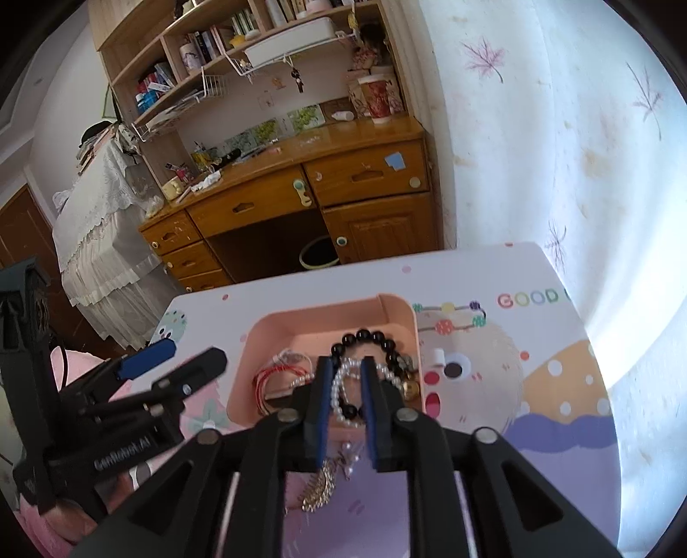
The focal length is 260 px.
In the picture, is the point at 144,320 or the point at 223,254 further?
the point at 144,320

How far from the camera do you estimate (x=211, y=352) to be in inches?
5.61

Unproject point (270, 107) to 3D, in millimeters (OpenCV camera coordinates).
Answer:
(-346, -879, 959)

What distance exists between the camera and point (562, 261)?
236 millimetres

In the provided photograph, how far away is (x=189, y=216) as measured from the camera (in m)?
0.832

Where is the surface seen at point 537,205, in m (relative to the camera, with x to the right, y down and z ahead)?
(0.264, -0.124, 0.274)

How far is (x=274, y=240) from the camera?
1.343m

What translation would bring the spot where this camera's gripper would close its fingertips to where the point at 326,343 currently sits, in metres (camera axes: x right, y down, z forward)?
(-0.022, 0.017, 0.161)

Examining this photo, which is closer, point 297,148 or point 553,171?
point 553,171

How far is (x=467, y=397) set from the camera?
8.11 inches

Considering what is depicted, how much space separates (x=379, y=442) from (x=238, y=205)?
2.870 feet

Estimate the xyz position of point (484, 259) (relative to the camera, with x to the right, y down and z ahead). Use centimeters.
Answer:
(18.4, -4.8, 30.9)

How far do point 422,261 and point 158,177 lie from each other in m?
1.311

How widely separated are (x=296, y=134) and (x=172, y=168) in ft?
2.175

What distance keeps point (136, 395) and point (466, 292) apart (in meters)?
0.316

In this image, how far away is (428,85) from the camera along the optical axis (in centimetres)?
37.6

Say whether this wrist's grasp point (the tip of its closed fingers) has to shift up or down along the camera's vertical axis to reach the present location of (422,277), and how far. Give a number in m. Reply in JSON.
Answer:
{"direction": "up", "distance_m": 0.059}

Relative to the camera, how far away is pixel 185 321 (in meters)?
0.404

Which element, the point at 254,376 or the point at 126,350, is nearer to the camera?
the point at 254,376

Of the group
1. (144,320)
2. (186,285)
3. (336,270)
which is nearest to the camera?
(336,270)

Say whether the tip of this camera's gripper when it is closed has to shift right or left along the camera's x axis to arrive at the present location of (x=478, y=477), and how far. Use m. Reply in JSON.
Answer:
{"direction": "right", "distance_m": 0.032}

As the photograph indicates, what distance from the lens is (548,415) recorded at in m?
0.164

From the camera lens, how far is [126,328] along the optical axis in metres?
1.250

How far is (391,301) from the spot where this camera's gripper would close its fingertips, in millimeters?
137

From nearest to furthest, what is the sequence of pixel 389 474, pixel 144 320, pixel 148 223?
pixel 389 474 < pixel 148 223 < pixel 144 320

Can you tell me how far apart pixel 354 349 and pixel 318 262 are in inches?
35.81

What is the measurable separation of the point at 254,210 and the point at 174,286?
739mm
